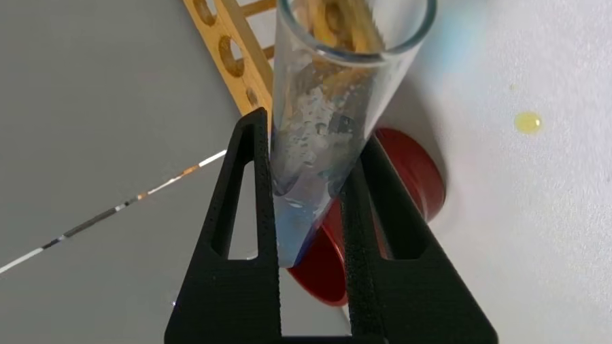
Does the camera see the spot at (523, 138) from a shorter distance than the spot at (139, 73)?
Options: Yes | No
Yes
How far does the spot at (57, 194) lie from the point of view of this shot?
Options: 20.6 inches | 45.1 inches | 13.9 inches | 30.5 inches
13.9 inches
How far from the camera would you say the spot at (41, 153) is?
Options: 13.8 inches | 7.0 inches
13.8 inches
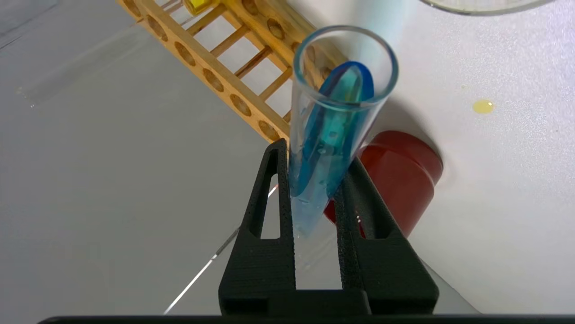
Does the camera see the spot at (154, 14) from a shorter distance than the spot at (35, 132)?
Options: Yes | No
Yes
How far does the spot at (26, 228) lie from the point of view of this shot?
Options: 7.6 inches | 13.8 inches
13.8 inches
How far from the camera would you say the spot at (66, 267) is?
Options: 30.1 inches | 13.9 inches
13.9 inches
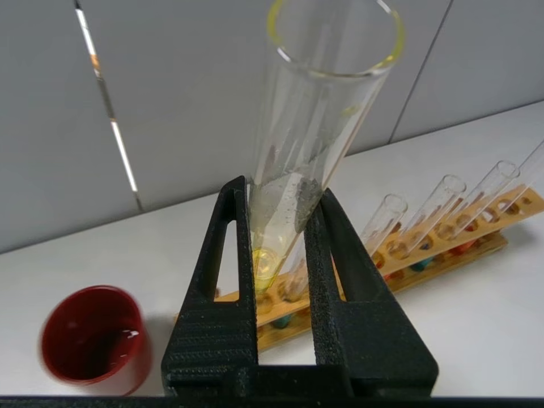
How far does the spot at (152, 168) lie from the point of view of this shot?
Options: 32.2 inches | 16.8 inches | 61.6 inches
16.8 inches
How far from the camera would you say the spot at (127, 85) is?
Options: 8.4 inches | 5.4 inches | 13.3 inches
13.3 inches
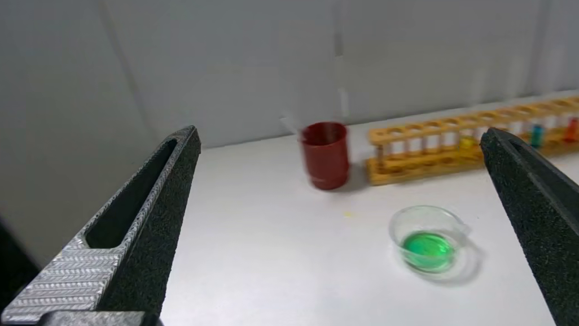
How far does the spot at (517, 221) lie from the point of view of this shot?
Options: 0.4 inches | 0.9 inches | 1.8 inches | 3.9 inches
3.9 inches
How far from the camera would you say the spot at (144, 84) is?
Options: 28.6 inches | 13.3 inches
28.6 inches
